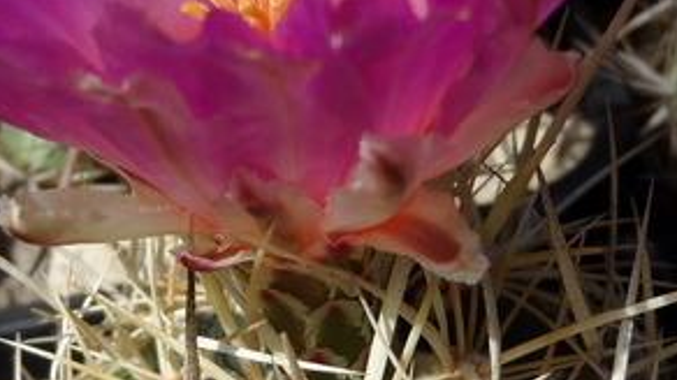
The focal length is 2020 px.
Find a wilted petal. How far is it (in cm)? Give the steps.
Position in the image: (89, 216)
Opposite edges: (1, 216), (188, 216)
Span in pixels = 188 - 1 = 187 px
True span ≈ 1.3 cm
Distance = focal length × true span / span in pixels = 2020 × 1.3 / 187 = 14.0 cm
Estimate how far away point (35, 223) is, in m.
0.141
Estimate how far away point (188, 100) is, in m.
0.131
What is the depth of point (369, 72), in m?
0.130
